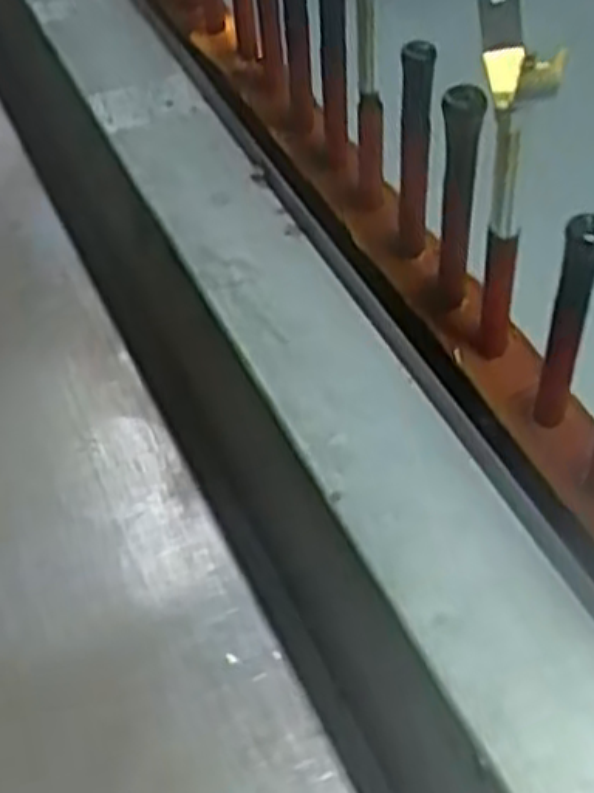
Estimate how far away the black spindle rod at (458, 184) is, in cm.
59.6
